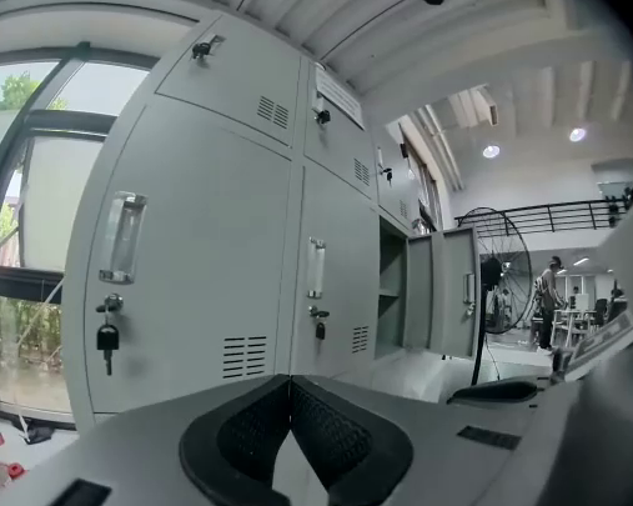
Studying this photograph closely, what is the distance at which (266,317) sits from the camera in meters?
0.27

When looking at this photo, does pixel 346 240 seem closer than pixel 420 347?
Yes

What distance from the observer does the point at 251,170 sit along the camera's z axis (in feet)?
0.93

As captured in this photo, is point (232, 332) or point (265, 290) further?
point (265, 290)

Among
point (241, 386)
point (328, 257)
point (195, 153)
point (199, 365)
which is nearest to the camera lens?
point (241, 386)

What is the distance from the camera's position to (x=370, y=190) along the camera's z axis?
0.55m

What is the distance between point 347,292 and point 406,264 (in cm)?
41.9

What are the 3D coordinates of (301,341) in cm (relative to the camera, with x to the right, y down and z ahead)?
(-2.3, 15.2, 30.0)

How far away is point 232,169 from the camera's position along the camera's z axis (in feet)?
0.86

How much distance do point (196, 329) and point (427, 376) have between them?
3.397 ft

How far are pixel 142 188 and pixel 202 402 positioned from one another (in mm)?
248

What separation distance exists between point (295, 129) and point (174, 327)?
0.42 metres

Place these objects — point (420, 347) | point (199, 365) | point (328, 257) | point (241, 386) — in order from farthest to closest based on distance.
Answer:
point (420, 347)
point (328, 257)
point (199, 365)
point (241, 386)

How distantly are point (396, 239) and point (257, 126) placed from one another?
671mm

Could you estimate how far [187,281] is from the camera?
7.74 inches

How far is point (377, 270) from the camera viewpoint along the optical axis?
1.682 ft

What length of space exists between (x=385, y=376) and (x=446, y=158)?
584.9 centimetres

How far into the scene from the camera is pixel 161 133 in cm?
19.0

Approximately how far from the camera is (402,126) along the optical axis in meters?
3.68

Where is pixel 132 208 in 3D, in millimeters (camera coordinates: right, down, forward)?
(-211, -62, 161)

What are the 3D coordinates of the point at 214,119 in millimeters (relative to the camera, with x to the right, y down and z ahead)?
(-154, -221, 248)

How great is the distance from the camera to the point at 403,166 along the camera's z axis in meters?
0.83

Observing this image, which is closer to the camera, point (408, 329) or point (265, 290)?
point (265, 290)
